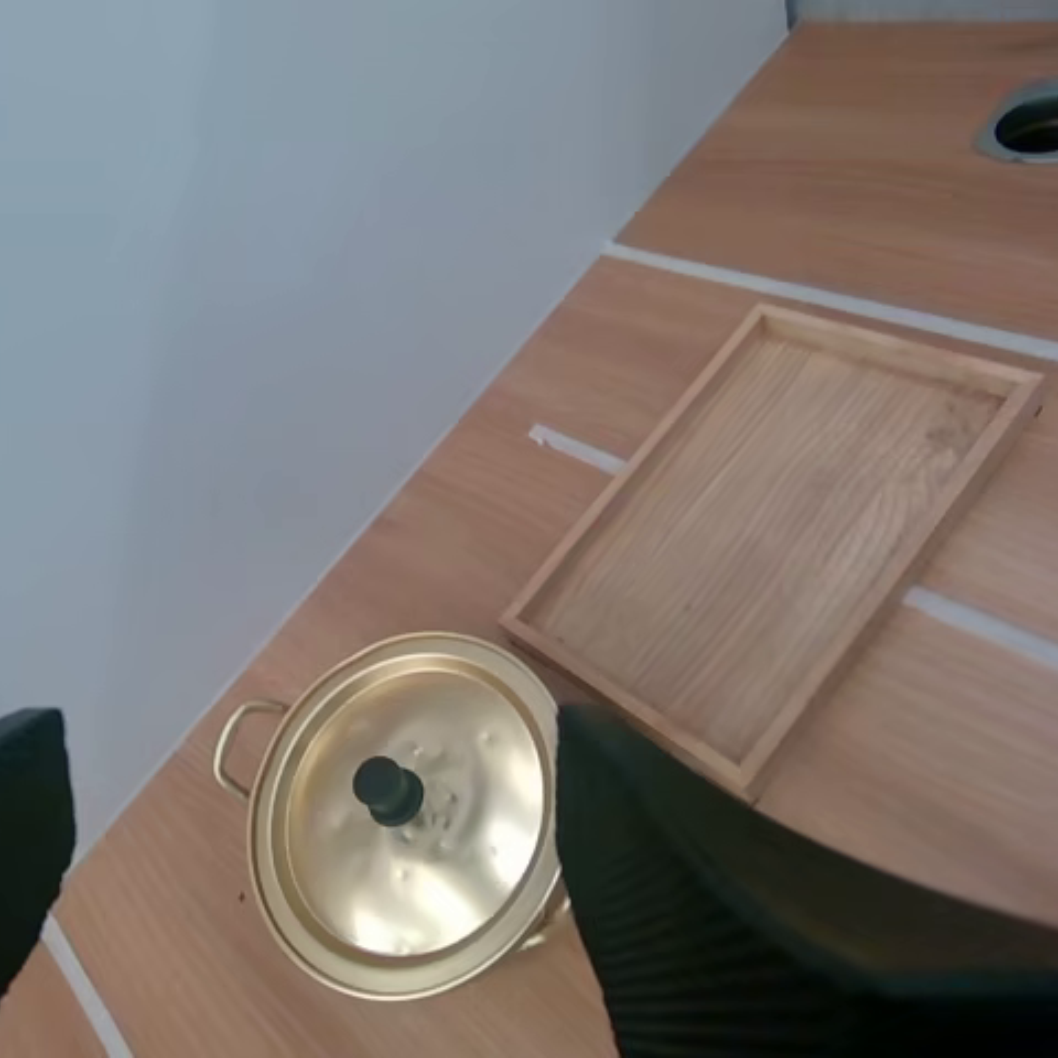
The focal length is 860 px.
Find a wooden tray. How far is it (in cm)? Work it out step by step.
Position in the image: (728, 574)
Endpoints: (663, 424), (898, 595)
Size in pixels = √((898 − 663)² + (595 − 424)²) = 291 px
True size ≈ 16.2 cm
Depth = focal length × true size ÷ size in pixels = 860 × 16.2 ÷ 291 = 47.9 cm
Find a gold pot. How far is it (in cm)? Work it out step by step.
Position in the image: (400, 827)
Endpoints: (357, 655), (465, 979)
Size in pixels = √((465 − 357)² + (979 − 655)²) = 342 px
True size ≈ 16.4 cm
Depth = focal length × true size ÷ size in pixels = 860 × 16.4 ÷ 342 = 41.2 cm
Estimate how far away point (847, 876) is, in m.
0.068
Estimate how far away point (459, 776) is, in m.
0.392
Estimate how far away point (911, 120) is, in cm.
58.5
